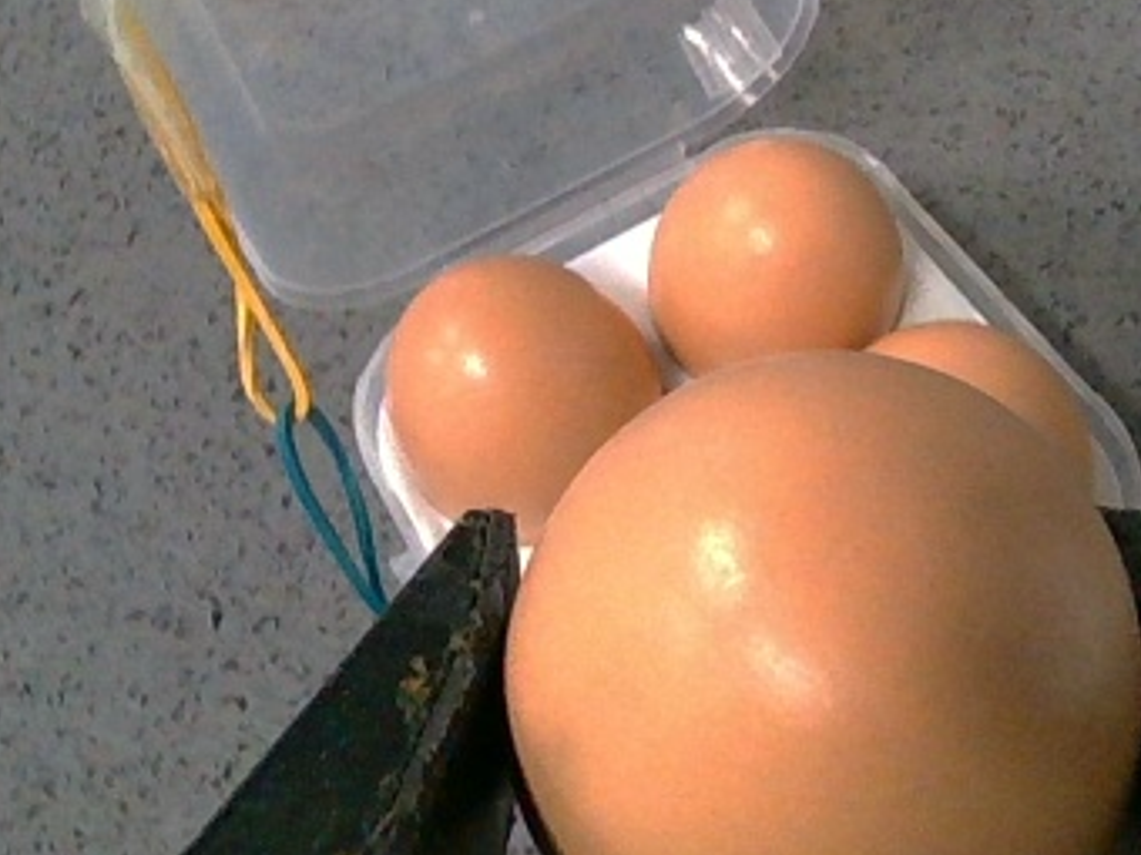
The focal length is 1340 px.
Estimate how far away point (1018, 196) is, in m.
0.272
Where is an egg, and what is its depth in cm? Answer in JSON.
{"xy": [830, 668], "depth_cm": 7.3}
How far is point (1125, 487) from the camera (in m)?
0.195
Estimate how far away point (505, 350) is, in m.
0.190
